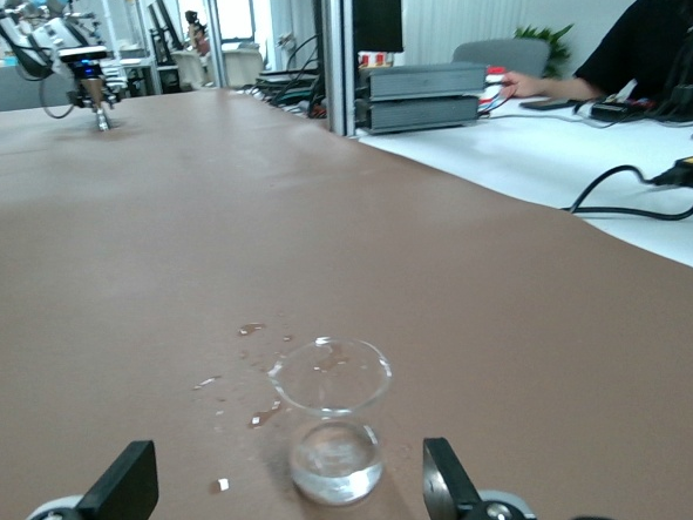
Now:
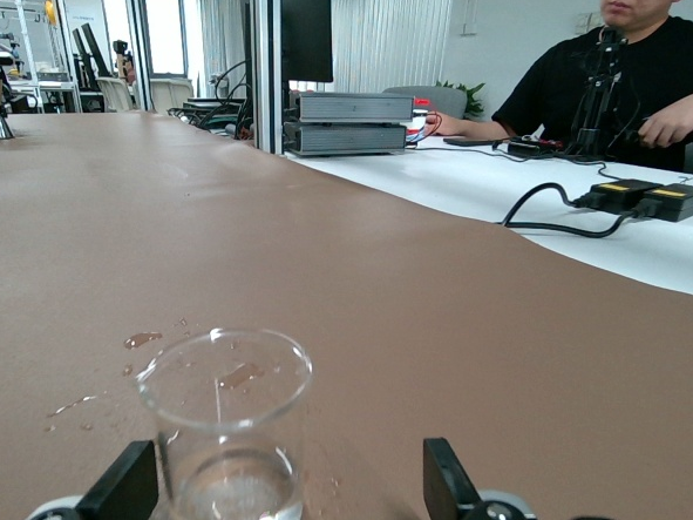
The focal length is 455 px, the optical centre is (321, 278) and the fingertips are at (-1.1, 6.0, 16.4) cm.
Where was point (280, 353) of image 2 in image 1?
[367, 357]
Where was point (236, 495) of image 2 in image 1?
[335, 454]
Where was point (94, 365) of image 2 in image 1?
[218, 351]
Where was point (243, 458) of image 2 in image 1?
[338, 428]
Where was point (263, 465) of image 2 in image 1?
[353, 434]
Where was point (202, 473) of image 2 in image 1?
[310, 436]
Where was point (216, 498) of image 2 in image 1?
[321, 455]
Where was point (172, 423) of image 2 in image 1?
[293, 405]
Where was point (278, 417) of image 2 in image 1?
[366, 406]
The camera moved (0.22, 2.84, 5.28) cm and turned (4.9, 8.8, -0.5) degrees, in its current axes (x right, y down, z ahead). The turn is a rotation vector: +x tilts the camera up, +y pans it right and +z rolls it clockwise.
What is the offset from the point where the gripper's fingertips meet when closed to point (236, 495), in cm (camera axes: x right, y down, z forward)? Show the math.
Match in image 1: (335, 454)
Lens distortion: small
Corrected for the turn = (335, 454) rotated by (-4.9, -8.8, 0.5) degrees = (262, 502)
Disparity in x = 262 - 236 = 26 px
Pixels from centre = 262 - 321 = -59 px
Depth = (focal length * move right - pixels from centre * move ahead) / disparity = (455 * 0.22 - (-59) * 5.28) / 26 = (100.1 - (-311.52)) / 26 = 411.62 / 26 = 15.8 cm
Right of the camera = (x - centre x) * depth / focal length = (236 - 321) * 15.8 / 455 = -3.0 cm
Down from the camera = (y - centre y) * depth / focal length = (495 - 278) * 15.8 / 455 = 7.5 cm
From the fingertips = (right, down, depth) - fingertips = (-3.0, 7.5, 15.8) - (-1.1, 6.0, 16.4) = (-1.9, 1.5, -0.6) cm
Between the fingers? maybe
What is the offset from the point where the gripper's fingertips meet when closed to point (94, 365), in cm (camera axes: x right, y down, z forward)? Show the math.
Match in image 1: (218, 351)
Lens distortion: small
Corrected for the turn = (218, 351) rotated by (-4.9, -8.8, 0.5) degrees = (138, 395)
Disparity in x = 138 - 94 = 44 px
Pixels from centre = 138 - 321 = -183 px
Depth = (focal length * move right - pixels from centre * move ahead) / disparity = (455 * 0.22 - (-183) * 5.28) / 44 = (100.1 - (-966.24)) / 44 = 1066.34 / 44 = 24.2 cm
Right of the camera = (x - centre x) * depth / focal length = (94 - 321) * 24.2 / 455 = -12.1 cm
Down from the camera = (y - centre y) * depth / focal length = (365 - 278) * 24.2 / 455 = 4.6 cm
From the fingertips = (right, down, depth) - fingertips = (-12.1, 4.6, 24.2) - (-1.1, 6.0, 16.4) = (-11.0, -1.4, 7.8) cm
Between the fingers? no
